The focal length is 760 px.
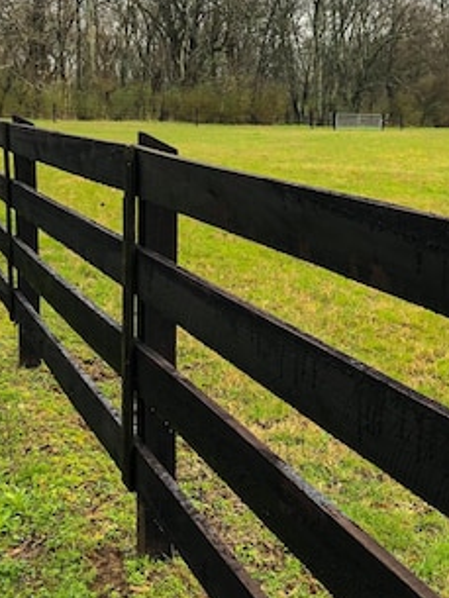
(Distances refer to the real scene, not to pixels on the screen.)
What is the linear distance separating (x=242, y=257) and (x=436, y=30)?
51495mm

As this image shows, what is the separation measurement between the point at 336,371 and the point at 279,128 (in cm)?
4495

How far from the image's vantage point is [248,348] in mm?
1897

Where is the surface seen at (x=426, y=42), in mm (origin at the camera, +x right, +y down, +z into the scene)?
(14610, -18574, 52477)

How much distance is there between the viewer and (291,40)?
52722 millimetres

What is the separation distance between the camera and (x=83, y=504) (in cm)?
328

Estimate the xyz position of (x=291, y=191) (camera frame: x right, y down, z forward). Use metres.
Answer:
(0.15, -0.24, 1.69)

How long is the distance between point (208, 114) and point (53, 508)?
48021mm

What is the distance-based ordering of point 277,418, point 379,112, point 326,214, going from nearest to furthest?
point 326,214 < point 277,418 < point 379,112

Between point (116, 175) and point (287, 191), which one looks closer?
point (287, 191)

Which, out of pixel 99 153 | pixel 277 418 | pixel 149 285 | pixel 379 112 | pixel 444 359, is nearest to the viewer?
pixel 149 285

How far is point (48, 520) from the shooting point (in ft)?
10.3

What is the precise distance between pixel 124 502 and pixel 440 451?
226cm

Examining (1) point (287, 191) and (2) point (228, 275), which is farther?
(2) point (228, 275)

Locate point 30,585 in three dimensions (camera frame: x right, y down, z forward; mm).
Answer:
(-651, 958, 2736)

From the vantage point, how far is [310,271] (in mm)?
7417

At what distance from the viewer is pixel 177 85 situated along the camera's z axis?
2010 inches

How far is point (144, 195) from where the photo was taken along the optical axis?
243 centimetres

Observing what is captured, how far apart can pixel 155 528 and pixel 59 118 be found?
4463 cm

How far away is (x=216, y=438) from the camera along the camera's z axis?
2.07m

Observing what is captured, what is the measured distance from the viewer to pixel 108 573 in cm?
279

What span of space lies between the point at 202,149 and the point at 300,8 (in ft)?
114

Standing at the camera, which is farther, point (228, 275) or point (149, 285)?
point (228, 275)
